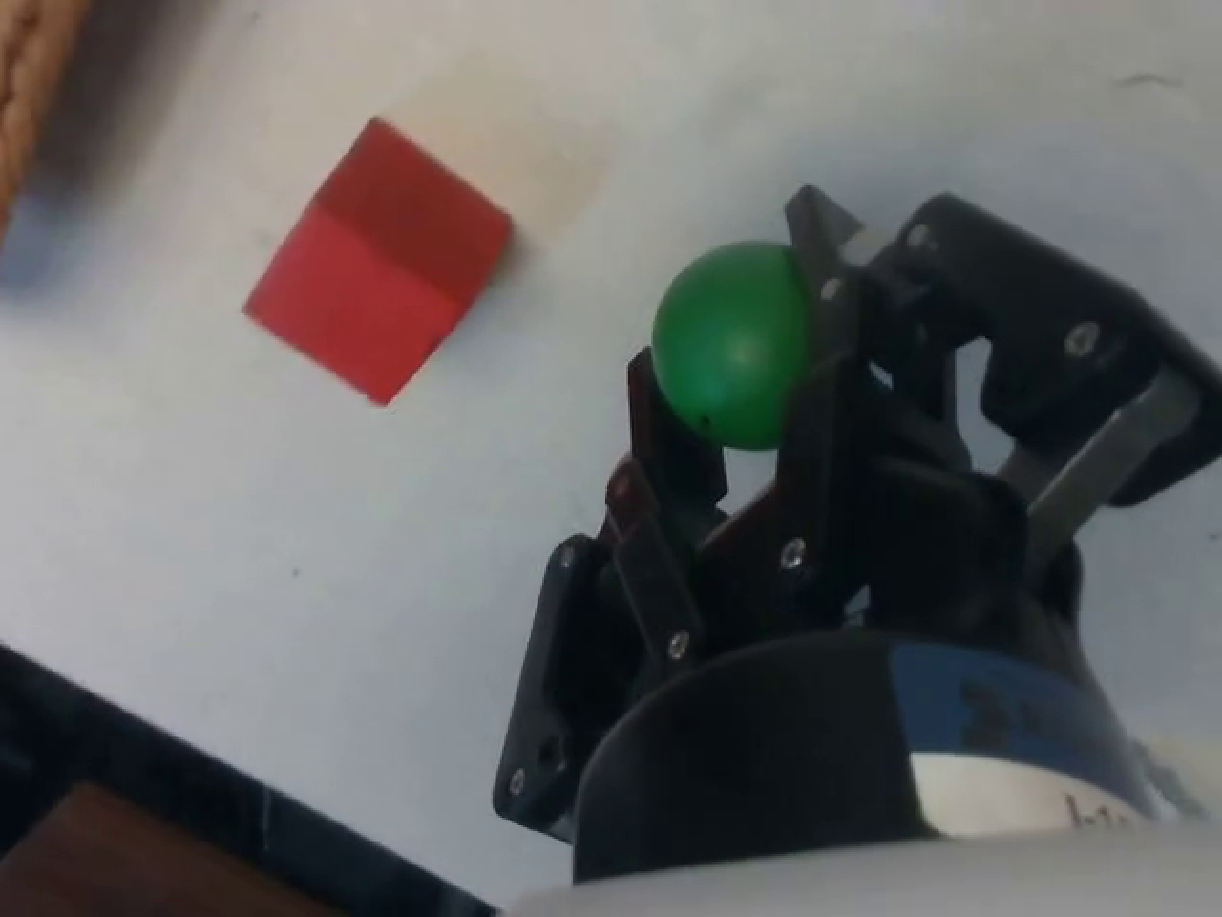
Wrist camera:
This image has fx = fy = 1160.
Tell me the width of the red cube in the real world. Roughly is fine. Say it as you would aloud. two inches
